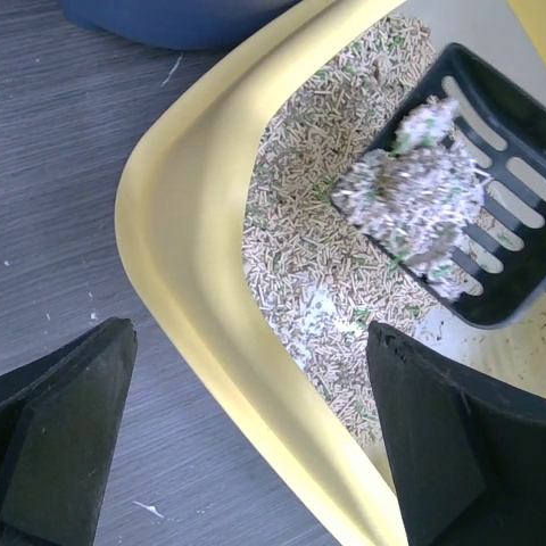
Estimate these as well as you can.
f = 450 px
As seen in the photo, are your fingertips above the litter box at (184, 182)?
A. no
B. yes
A
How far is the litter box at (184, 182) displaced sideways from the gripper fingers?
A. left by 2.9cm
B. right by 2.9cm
A
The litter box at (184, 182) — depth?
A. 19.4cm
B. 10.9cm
A
